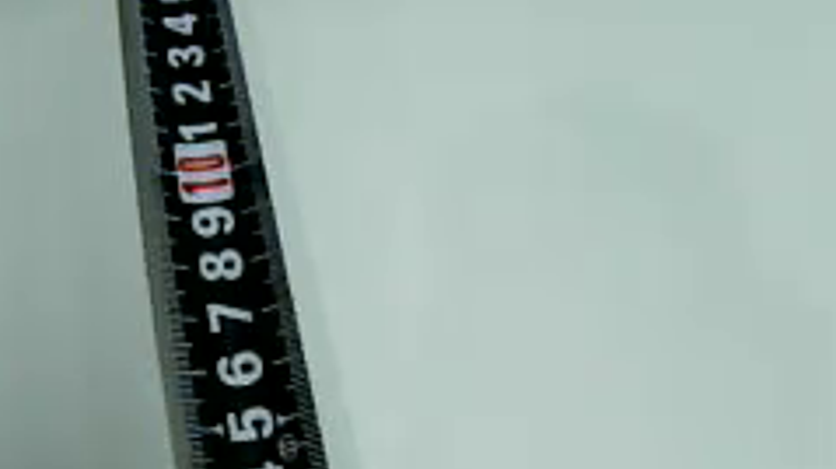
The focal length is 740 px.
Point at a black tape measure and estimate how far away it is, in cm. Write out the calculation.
Position in the image: (239, 390)
Opposite edges: (156, 300), (282, 273)
Size in pixels = sqrt((282 - 156)**2 + (300 - 273)**2) = 129 px
Actual size ~ 2.3 cm
Depth = focal length * actual size / size in pixels = 740 * 2.3 / 129 = 13.2 cm
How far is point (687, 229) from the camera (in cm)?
14.3
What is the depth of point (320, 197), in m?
0.146
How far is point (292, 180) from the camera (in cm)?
14.8
